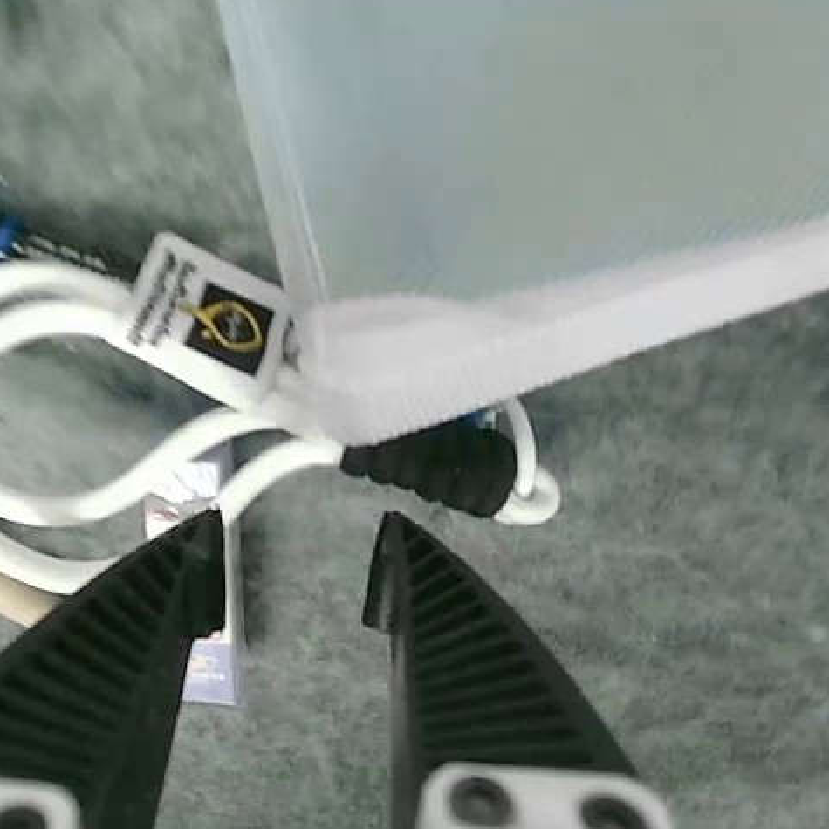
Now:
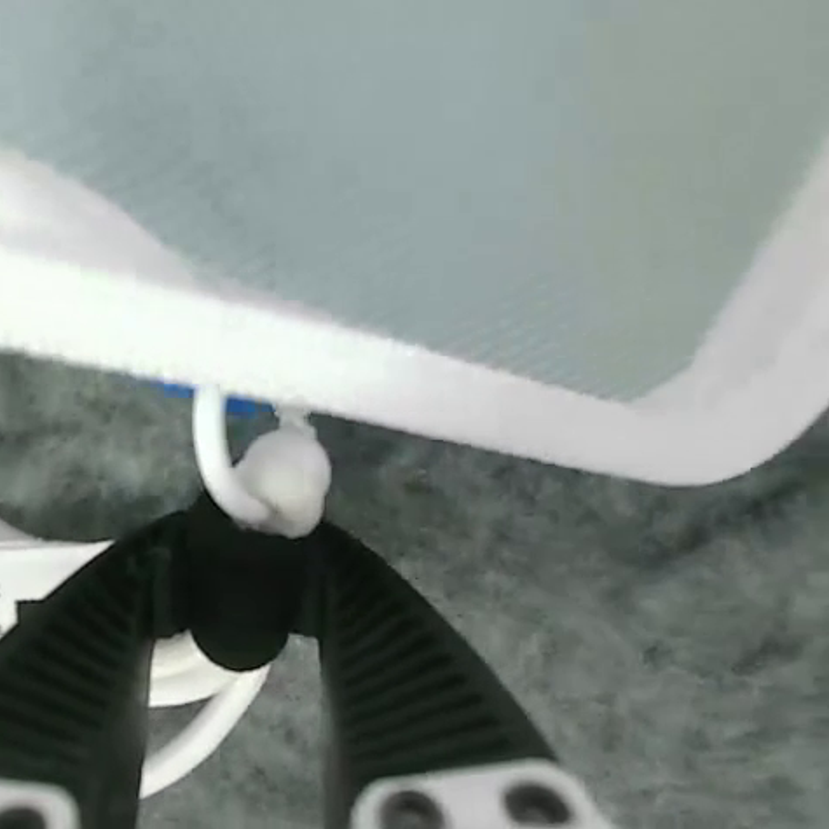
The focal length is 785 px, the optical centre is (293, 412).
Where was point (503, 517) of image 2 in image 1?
[703, 359]
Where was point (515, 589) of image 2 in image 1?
[731, 417]
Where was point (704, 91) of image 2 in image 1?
out of view
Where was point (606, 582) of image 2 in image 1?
[811, 387]
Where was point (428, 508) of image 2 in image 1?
[634, 371]
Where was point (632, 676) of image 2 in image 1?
out of view
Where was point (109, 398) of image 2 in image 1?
hidden
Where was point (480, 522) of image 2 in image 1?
[684, 369]
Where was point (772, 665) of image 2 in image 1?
out of view
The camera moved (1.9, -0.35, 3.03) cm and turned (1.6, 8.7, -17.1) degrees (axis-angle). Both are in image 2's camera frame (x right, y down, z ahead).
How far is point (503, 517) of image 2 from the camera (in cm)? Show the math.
Match in image 1: (703, 359)
Lens distortion: small
Corrected for the turn = (703, 359) rotated by (-1.6, -8.7, 17.1) degrees = (558, 482)
Disparity in x = 558 − 503 = 55 px
Pixels from centre = 558 − 293 = 265 px
Depth = (focal length × move right − pixels from centre × move ahead) ÷ disparity = (785 × 1.9 − 265 × 3.03) ÷ 55 = (1491.5 − 802.95) ÷ 55 = 688.55 ÷ 55 = 12.5 cm
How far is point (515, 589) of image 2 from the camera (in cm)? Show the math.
Match in image 1: (731, 417)
Lens distortion: small
Corrected for the turn = (731, 417) rotated by (-1.6, -8.7, 17.1) degrees = (566, 541)
Disparity in x = 566 − 515 = 51 px
Pixels from centre = 566 − 293 = 273 px
Depth = (focal length × move right − pixels from centre × move ahead) ÷ disparity = (785 × 1.9 − 273 × 3.03) ÷ 51 = (1491.5 − 827.19) ÷ 51 = 664.31 ÷ 51 = 13.0 cm
